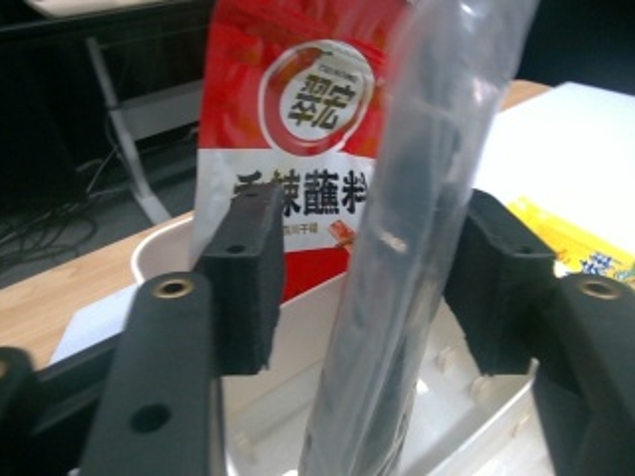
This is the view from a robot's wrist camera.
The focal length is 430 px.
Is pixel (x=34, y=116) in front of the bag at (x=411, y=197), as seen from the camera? No
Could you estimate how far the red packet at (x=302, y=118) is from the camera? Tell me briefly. The range from the camera to the red packet at (x=302, y=118) is 231mm.
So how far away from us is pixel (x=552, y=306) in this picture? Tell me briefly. Along the camera's viewing axis, pixel (x=552, y=306) is 73mm out.
